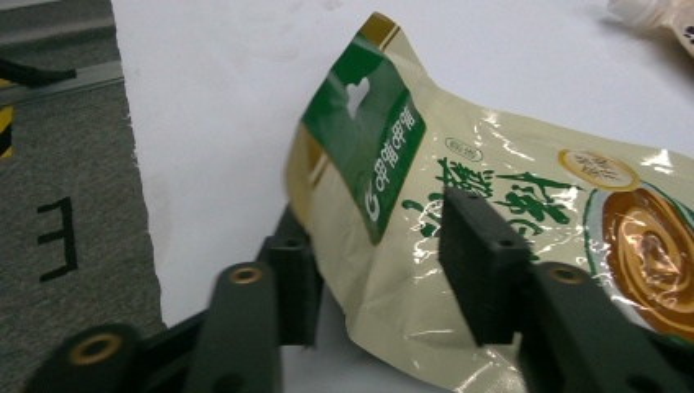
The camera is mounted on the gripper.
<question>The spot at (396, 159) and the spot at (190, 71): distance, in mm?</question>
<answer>About 116 millimetres</answer>
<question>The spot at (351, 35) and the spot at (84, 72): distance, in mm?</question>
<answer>About 1205 millimetres</answer>
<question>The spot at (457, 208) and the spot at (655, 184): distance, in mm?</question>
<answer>About 123 millimetres</answer>
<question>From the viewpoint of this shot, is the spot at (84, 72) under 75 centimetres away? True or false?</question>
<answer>False</answer>
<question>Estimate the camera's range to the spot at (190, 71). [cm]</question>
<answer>About 17.7 centimetres</answer>
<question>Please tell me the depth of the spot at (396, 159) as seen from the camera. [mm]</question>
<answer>About 137 millimetres</answer>
